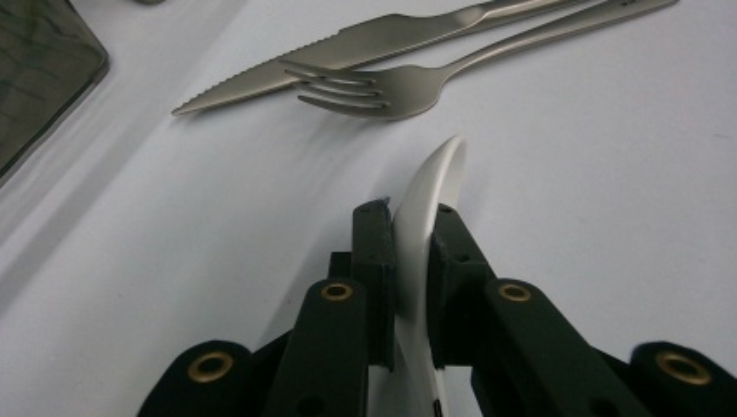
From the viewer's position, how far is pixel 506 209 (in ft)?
0.43

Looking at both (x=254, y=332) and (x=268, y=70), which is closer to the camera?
(x=254, y=332)

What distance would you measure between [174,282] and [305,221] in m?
0.04

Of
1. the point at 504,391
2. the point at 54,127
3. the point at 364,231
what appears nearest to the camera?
the point at 504,391

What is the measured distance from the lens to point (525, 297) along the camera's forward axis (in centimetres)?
7.0

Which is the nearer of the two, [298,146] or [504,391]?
[504,391]

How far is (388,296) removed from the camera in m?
0.08

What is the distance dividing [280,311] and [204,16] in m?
0.13

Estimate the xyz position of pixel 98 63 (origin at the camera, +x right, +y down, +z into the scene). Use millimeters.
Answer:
(-101, -54, 140)

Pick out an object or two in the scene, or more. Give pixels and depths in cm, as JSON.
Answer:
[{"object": "serrated knife", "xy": [348, 56], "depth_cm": 14.9}, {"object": "white spoon", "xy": [424, 209], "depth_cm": 9.5}, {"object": "fork", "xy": [391, 86], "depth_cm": 14.5}]

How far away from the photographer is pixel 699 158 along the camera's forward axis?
0.470ft

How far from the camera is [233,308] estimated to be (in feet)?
0.37

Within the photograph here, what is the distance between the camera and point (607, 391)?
48 mm

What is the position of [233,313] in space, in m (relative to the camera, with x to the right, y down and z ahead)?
(-0.041, 0.032, 0.113)

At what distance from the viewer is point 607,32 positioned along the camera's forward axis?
0.17 meters

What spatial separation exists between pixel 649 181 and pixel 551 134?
39 mm

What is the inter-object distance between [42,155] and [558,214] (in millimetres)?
181

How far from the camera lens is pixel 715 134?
0.15 metres
